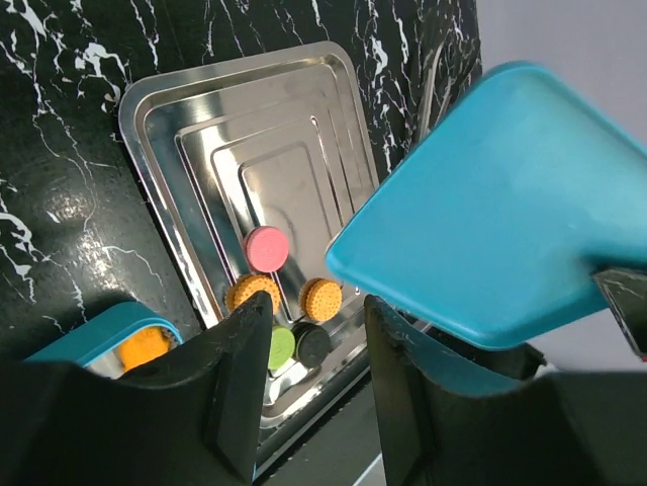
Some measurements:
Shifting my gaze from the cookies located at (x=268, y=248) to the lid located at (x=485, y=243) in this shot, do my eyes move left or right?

right

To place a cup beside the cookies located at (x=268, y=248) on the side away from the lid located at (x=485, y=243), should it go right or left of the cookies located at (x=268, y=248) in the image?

left

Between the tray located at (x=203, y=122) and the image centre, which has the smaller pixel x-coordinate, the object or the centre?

the object

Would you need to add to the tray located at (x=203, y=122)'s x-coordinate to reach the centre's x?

yes

